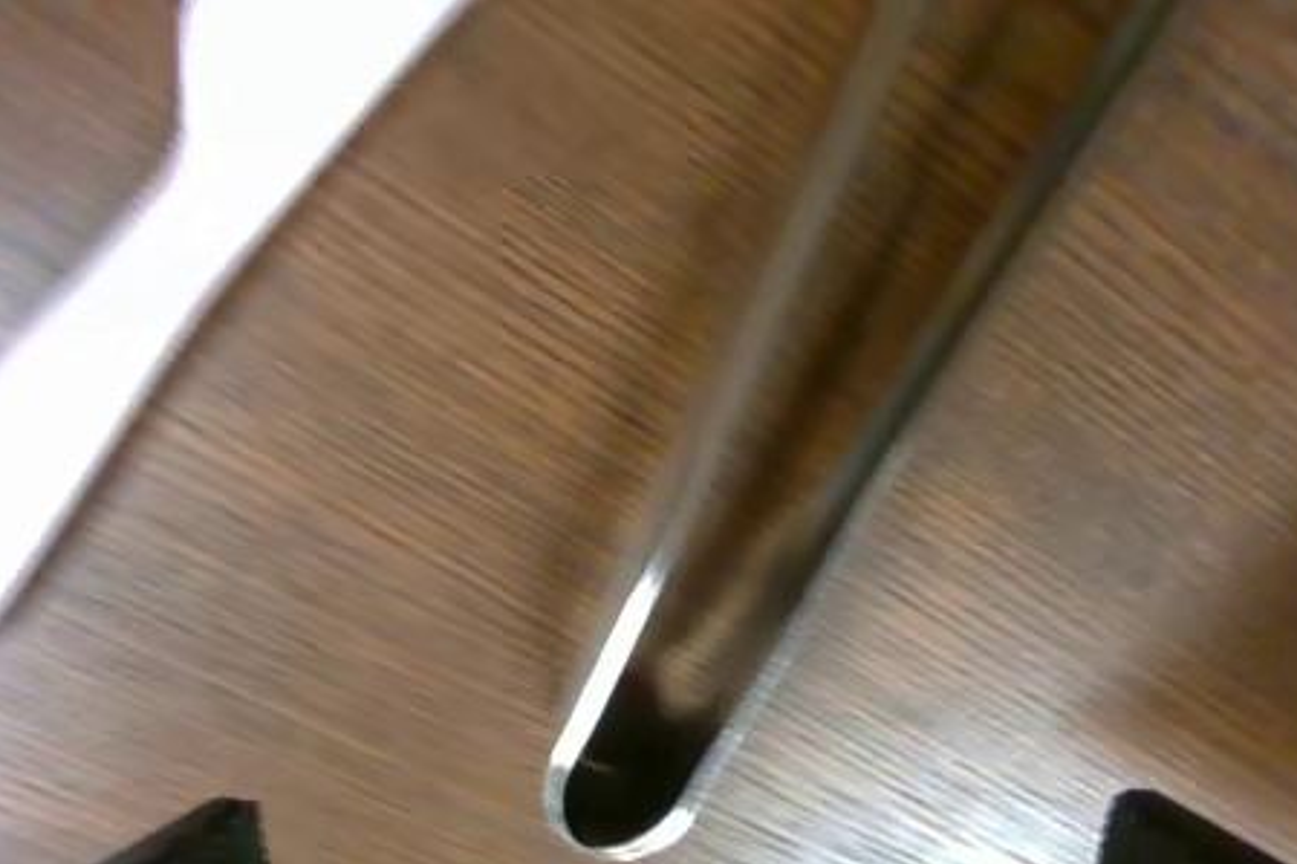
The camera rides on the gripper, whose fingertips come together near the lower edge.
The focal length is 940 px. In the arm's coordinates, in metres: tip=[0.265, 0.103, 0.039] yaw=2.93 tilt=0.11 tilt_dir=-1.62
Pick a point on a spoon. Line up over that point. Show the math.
Spoon: at (293, 53)
Where the gripper would land: (691, 625)
Error right in the picture: about -0.050 m
Error up in the picture: about 0.077 m
Picture right, in the arm's axes = (cos(yaw), sin(yaw)) = (cos(2.93), sin(2.93)) = (-0.978, 0.210)
Picture up, in the arm's axes = (-sin(yaw), cos(yaw)) = (-0.210, -0.978)
Move = error right * picture right + error up * picture up = -0.050 * (-0.978, 0.210) + 0.077 * (-0.210, -0.978) = (0.033, -0.086) m
Goal = tip + move = (0.265, 0.103) + (0.033, -0.086) = (0.298, 0.017) m
Length of the move = sqrt(0.033^2 + (-0.086)^2) = 0.092 m
Lined up before moving (within 0.02 m)? 0.092 >= 0.02, so no
